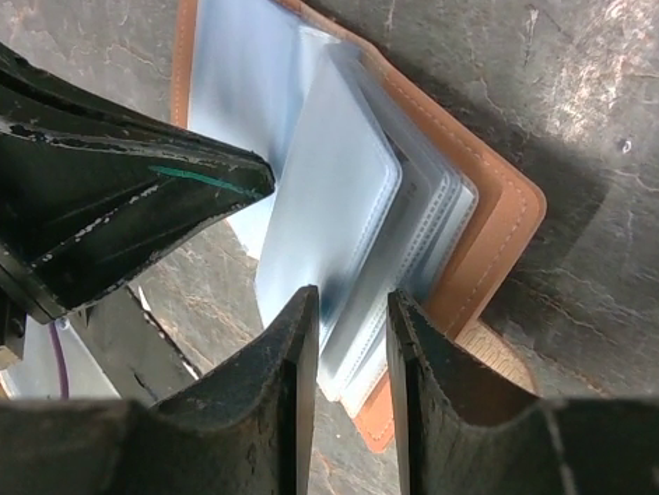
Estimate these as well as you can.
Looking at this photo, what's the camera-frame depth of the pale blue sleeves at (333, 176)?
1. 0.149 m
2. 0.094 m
1
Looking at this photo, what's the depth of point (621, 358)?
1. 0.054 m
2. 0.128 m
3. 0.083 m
2
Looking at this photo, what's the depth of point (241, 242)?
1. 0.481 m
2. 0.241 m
2
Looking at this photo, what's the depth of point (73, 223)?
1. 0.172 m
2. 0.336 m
1
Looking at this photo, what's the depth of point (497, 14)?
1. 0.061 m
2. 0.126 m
2
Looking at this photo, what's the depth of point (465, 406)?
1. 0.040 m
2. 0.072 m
2
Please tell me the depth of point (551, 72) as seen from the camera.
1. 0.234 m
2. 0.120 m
2
